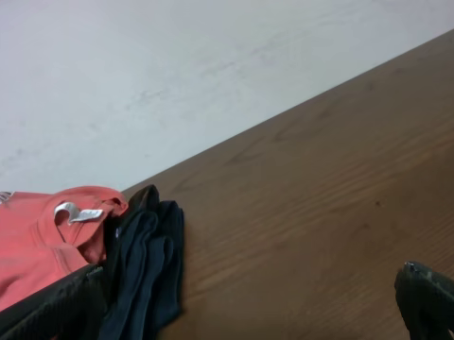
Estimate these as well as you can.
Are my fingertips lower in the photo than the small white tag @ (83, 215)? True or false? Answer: True.
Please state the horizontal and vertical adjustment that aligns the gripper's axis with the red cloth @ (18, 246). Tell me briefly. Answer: Move 206 millimetres to the left and 106 millimetres down.
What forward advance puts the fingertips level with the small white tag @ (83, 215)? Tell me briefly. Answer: About 192 millimetres, forward only.
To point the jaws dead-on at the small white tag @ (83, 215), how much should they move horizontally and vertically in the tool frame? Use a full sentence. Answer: The gripper should go 175 millimetres to the left and 110 millimetres down.
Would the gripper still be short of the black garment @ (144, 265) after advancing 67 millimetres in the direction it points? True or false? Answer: True.
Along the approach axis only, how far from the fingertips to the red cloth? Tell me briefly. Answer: Looks like 139 millimetres.
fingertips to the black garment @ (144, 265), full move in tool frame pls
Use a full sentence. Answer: It's 110 millimetres to the left, 152 millimetres down and 165 millimetres forward.
